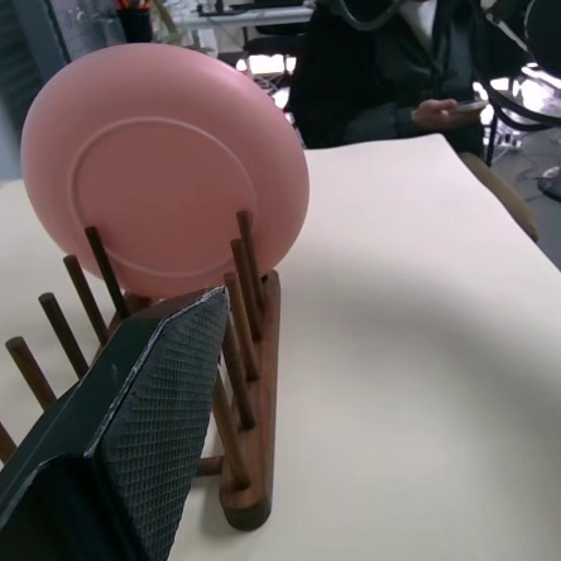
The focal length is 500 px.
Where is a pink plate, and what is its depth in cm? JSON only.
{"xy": [149, 140], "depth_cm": 31.5}
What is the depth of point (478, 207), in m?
0.551
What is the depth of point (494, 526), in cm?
24.4
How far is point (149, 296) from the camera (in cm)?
39.0
